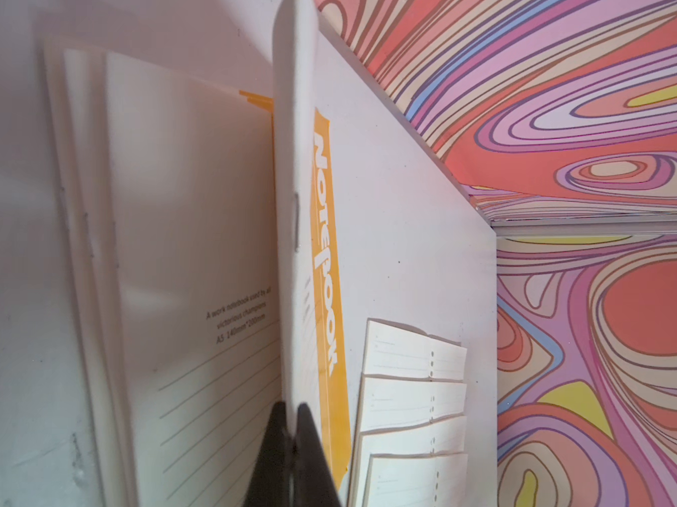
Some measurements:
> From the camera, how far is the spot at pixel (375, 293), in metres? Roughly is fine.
~0.28 m
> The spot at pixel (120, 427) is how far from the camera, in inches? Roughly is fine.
~4 in
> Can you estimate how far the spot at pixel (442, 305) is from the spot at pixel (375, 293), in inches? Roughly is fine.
~7 in
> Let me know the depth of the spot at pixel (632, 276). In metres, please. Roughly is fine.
~0.74 m
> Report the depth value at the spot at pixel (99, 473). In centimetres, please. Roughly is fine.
~10 cm
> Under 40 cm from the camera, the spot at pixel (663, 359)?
No
